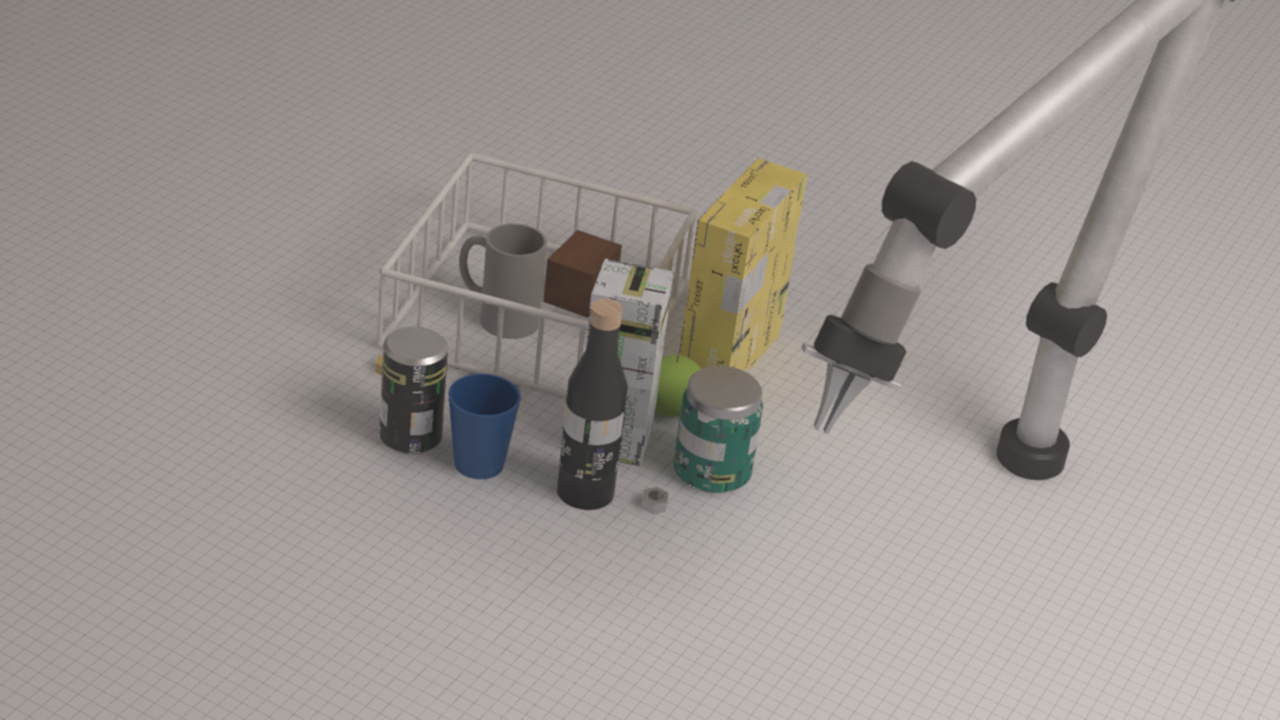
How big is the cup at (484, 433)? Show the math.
Physical span ≈ 10.9 cm
Opposite edges: (484, 373), (484, 479)
Span in the image = 479 − 373 = 106 px
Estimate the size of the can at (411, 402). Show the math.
Physical span ≈ 13.2 cm
Opposite edges: (408, 453), (417, 327)
Span in the image = √((417 − 408)² + (453 − 327)²) = 126 px
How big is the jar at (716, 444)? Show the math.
Physical span ≈ 13.1 cm
Opposite edges: (709, 492), (728, 366)
Span in the image = √((728 − 709)² + (492 − 366)²) = 127 px
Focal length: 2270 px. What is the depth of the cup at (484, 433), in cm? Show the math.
Depth = focal length × physical span ÷ span in the image = 2270 × 10.9 ÷ 106 = 233.4 cm
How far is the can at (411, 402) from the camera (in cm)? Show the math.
Depth = focal length × physical span ÷ span in the image = 2270 × 13.2 ÷ 126 = 237.8 cm
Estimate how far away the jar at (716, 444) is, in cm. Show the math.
Depth = focal length × physical span ÷ span in the image = 2270 × 13.1 ÷ 127 = 234.1 cm
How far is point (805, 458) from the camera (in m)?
2.43
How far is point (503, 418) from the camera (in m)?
2.29
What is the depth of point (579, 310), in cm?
259.8
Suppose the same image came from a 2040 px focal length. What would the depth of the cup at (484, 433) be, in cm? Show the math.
Depth = focal length × physical span ÷ span in the image = 2040 × 10.9 ÷ 106 = 209.8 cm
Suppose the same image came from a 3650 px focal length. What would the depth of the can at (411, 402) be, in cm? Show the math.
Depth = focal length × physical span ÷ span in the image = 3650 × 13.2 ÷ 126 = 382.4 cm
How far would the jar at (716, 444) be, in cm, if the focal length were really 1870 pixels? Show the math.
Depth = focal length × physical span ÷ span in the image = 1870 × 13.1 ÷ 127 = 192.9 cm
